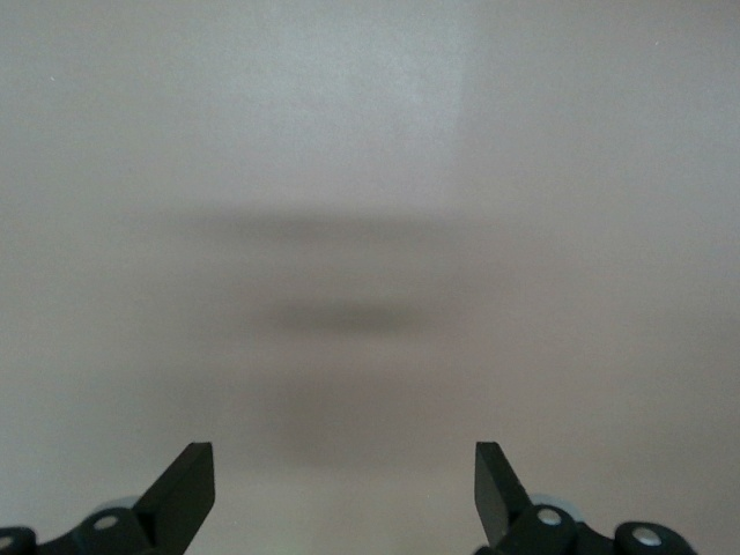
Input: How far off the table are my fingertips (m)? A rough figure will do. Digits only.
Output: 0.32
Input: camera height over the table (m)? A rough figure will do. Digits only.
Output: 0.46
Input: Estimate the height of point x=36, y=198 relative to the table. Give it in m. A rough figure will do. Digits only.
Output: 0.00
